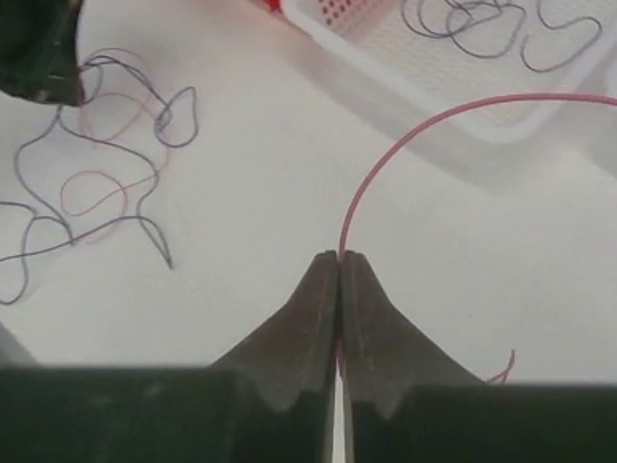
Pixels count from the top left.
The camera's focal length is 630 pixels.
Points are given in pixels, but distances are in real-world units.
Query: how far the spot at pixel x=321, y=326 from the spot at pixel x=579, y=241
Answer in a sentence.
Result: The real-world distance between the spot at pixel x=321, y=326 and the spot at pixel x=579, y=241 is approximately 49 cm.
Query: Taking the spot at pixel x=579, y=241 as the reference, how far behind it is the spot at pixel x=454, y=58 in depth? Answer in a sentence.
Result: Depth-wise, the spot at pixel x=454, y=58 exceeds the spot at pixel x=579, y=241 by 9 cm.
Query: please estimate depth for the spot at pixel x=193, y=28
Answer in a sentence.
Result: The spot at pixel x=193, y=28 is at a depth of 70 cm.
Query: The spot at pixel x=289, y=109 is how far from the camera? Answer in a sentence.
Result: Relative to the camera, the spot at pixel x=289, y=109 sits at a depth of 63 cm.
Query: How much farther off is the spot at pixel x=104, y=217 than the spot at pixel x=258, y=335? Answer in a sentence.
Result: How much farther the spot at pixel x=104, y=217 is than the spot at pixel x=258, y=335 from the camera: 51 cm.
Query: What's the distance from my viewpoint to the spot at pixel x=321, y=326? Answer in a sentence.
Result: The camera sees the spot at pixel x=321, y=326 at a depth of 10 cm.
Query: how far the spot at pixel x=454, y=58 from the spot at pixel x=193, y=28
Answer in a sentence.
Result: The distance separating the spot at pixel x=454, y=58 and the spot at pixel x=193, y=28 is roughly 29 cm.
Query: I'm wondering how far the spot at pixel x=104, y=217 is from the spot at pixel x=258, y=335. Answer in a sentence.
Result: Between the spot at pixel x=258, y=335 and the spot at pixel x=104, y=217, the distance is 55 cm.
